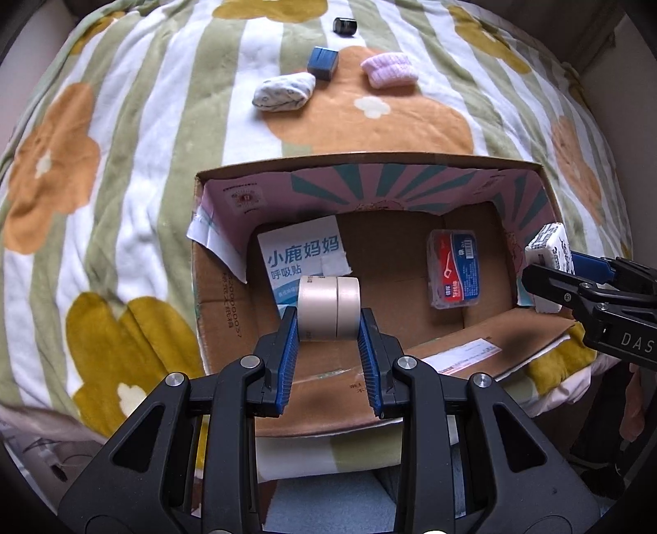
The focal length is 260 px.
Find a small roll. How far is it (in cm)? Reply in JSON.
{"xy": [348, 286], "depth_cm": 11.8}
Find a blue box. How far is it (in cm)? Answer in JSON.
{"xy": [322, 63], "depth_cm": 25.2}
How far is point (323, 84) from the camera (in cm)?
26.1
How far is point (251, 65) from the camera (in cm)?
26.8
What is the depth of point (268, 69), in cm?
26.8
